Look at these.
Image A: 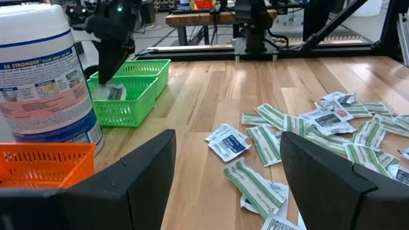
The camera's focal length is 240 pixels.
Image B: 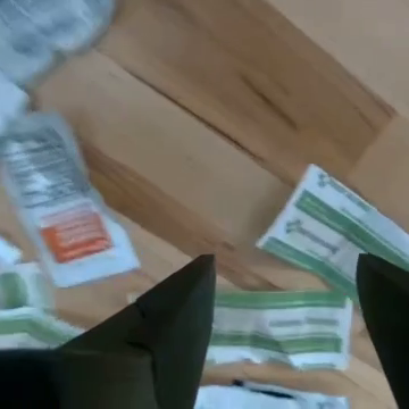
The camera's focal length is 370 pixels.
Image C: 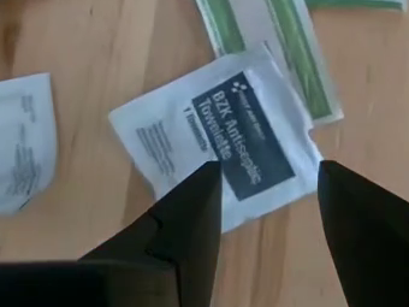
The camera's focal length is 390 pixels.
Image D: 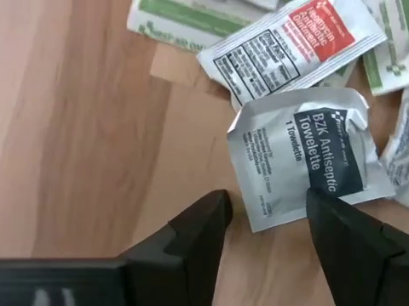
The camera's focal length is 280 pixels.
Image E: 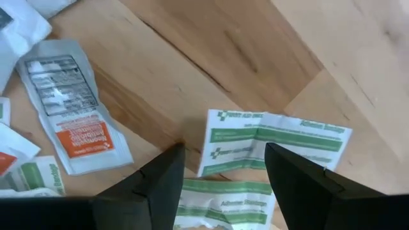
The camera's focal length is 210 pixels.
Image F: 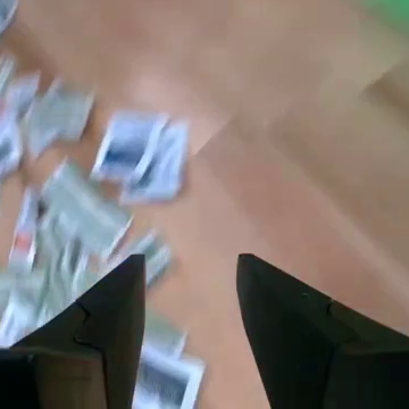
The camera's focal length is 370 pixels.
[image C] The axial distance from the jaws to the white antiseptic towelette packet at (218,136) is 2.2 cm.
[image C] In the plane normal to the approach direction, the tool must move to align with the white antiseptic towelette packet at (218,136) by 1.7 cm to the left and 0.2 cm up.
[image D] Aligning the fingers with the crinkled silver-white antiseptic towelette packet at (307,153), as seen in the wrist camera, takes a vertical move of 2.7 cm up.
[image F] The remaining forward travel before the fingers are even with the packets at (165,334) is 8.6 cm.
